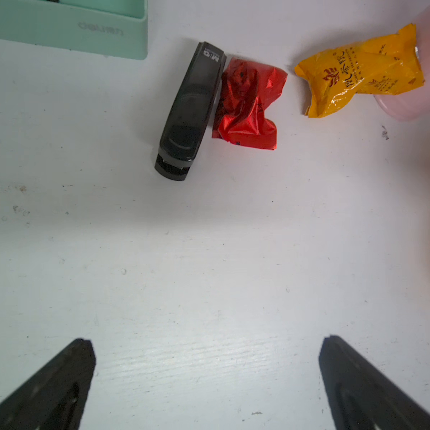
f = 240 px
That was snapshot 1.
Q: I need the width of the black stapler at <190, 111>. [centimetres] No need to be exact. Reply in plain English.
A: The black stapler at <190, 111> has a width of 3 cm.
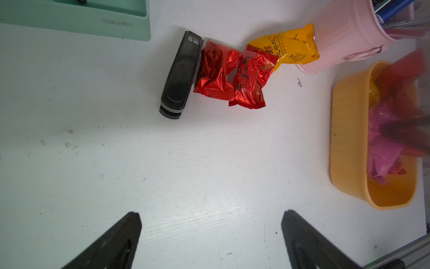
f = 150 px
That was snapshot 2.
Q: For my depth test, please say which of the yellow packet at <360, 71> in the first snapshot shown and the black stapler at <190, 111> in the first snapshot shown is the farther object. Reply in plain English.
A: From the camera's viewpoint, the farther of the yellow packet at <360, 71> in the first snapshot shown and the black stapler at <190, 111> in the first snapshot shown is the yellow packet.
